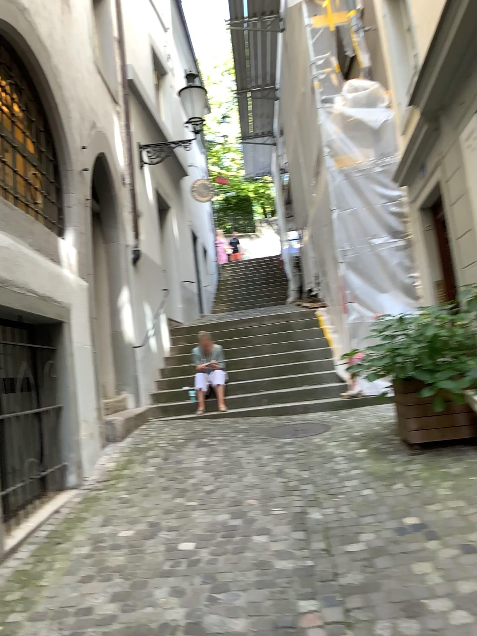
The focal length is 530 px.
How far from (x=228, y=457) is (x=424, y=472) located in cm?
182

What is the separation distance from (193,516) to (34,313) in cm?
195

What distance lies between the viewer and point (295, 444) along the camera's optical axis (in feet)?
16.1

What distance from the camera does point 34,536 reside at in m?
3.43

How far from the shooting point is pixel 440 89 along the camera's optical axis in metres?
4.19

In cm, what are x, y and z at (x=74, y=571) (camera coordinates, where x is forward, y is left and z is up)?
(286, 89, -138)

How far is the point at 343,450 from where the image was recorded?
4488 millimetres

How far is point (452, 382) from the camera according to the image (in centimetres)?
396

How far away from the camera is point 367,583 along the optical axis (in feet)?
7.82

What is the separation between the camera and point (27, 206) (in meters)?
4.30

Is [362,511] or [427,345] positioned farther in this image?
[427,345]

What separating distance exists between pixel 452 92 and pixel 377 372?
7.50 feet

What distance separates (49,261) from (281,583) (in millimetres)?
3260

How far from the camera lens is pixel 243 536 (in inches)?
120

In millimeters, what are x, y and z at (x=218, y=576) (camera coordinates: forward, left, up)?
(2625, 103, -1288)

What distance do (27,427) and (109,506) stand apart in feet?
2.98

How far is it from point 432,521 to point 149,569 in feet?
5.02

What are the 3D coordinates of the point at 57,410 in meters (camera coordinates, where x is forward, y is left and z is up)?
(4.52, 1.55, -0.80)

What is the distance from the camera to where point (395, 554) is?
8.51ft
